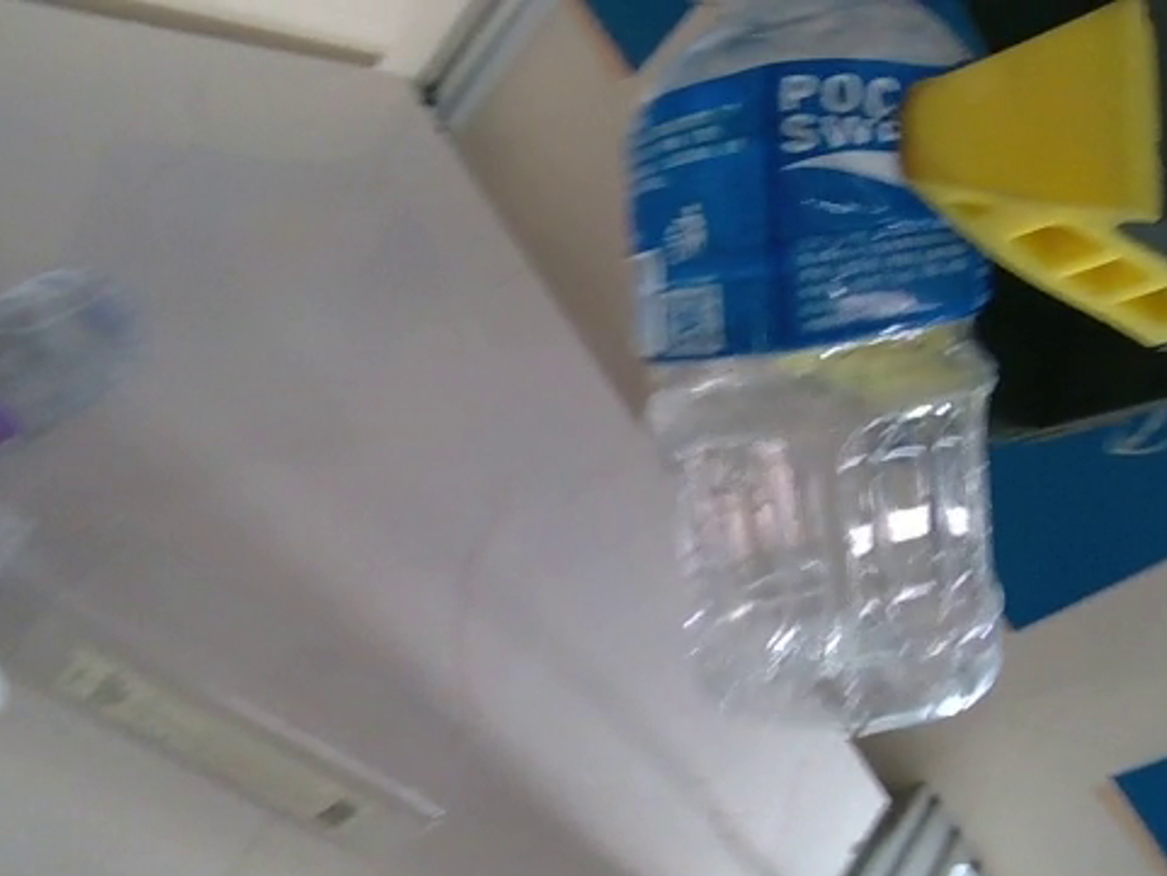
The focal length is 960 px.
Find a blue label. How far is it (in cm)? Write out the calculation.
Pixel: (784, 231)
Endpoints: (782, 63), (819, 345)
Size in pixels = sqrt((819 - 782)**2 + (345 - 63)**2) = 284 px
True size ~ 4.7 cm
Depth = focal length * true size / size in pixels = 960 * 4.7 / 284 = 15.9 cm
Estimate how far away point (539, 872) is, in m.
0.474
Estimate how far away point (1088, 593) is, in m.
0.671
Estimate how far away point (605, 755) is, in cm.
54.5
